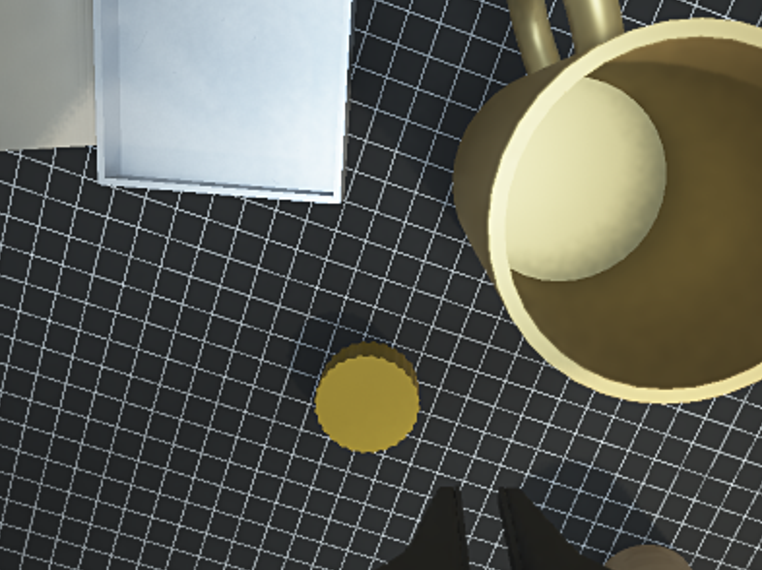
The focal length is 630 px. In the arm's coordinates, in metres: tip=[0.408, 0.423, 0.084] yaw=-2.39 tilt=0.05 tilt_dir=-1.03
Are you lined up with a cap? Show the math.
Cap: pixel (367, 396)
Going straight down, the gripper lands at: (450, 353)
Gap right in the picture ≈ -0.029 m
Gap up in the picture ≈ -0.010 m
Picture right, in the arm's axes = (cos(yaw), sin(yaw)) = (cos(-2.39), sin(-2.39)) = (-0.731, -0.683)
Picture up, in the arm's axes = (-sin(yaw), cos(yaw)) = (0.683, -0.731)
Move = gap right × picture right + gap up × picture up = -0.029 × (-0.731, -0.683) + (-0.010) × (0.683, -0.731) = (0.014, 0.027) m
New position = tip + move = (0.408, 0.423) + (0.014, 0.027) = (0.422, 0.450) m
Length of the move = √(0.014² + 0.027²) = 0.030 m
Lined up (within 0.02 m)? 0.030 ≥ 0.02, so no
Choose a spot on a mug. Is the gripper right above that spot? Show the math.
Mug: pixel (658, 183)
Going straight down, the gripper lands at: (450, 353)
Gap right in the picture ≈ 0.066 m
Gap up in the picture ≈ 0.060 m
Picture right, in the arm's axes = (cos(yaw), sin(yaw)) = (cos(-2.39), sin(-2.39)) = (-0.731, -0.683)
Picture up, in the arm's axes = (-sin(yaw), cos(yaw)) = (0.683, -0.731)
Move = gap right × picture right + gap up × picture up = 0.066 × (-0.731, -0.683) + 0.060 × (0.683, -0.731) = (-0.007, -0.089) m
New position = tip + move = (0.408, 0.423) + (-0.007, -0.089) = (0.401, 0.334) m
Length of the move = √((-0.007)² + (-0.089)²) = 0.089 m
Lined up (within 0.02 m)? 0.089 ≥ 0.02, so no
